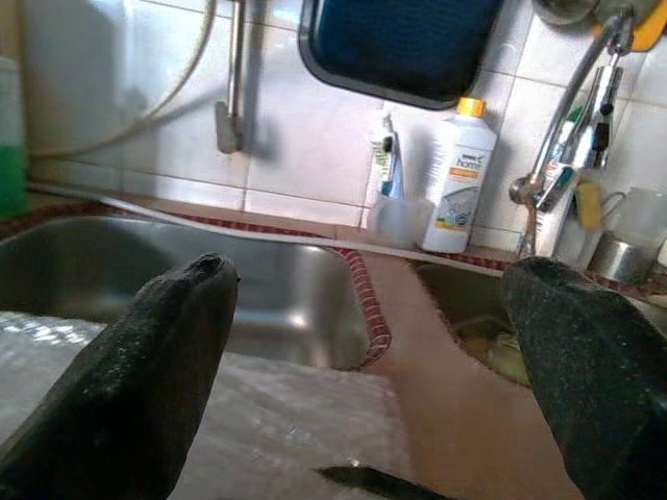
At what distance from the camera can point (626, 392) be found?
62 mm

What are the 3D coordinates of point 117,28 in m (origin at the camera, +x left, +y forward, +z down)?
(0.298, 0.579, -0.299)

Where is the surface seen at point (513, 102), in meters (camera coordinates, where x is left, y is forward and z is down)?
(-0.281, 0.642, -0.218)

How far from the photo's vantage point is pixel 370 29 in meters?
0.56

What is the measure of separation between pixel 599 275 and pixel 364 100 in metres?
0.48

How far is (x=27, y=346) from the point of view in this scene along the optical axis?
245mm

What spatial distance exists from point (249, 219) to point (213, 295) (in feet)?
1.85

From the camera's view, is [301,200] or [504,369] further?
[301,200]

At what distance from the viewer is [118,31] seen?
580mm

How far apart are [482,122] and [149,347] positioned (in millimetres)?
609

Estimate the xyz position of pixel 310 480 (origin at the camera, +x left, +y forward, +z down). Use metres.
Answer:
(0.010, 0.197, 0.112)

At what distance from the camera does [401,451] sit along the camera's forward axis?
0.23 meters

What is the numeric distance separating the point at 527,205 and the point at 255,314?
454 millimetres

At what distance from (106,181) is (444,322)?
54.0cm

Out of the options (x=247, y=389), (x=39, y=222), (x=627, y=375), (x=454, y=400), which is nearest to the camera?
(x=627, y=375)

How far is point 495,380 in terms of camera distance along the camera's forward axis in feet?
1.09

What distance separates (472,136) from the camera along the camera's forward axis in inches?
22.85

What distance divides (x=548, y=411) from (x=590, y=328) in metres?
0.02

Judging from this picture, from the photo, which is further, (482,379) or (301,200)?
(301,200)

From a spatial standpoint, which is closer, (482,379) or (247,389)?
(247,389)

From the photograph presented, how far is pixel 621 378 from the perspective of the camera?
0.206 ft

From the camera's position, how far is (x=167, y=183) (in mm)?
649

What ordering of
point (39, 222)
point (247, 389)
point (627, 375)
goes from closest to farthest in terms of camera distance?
point (627, 375) → point (247, 389) → point (39, 222)
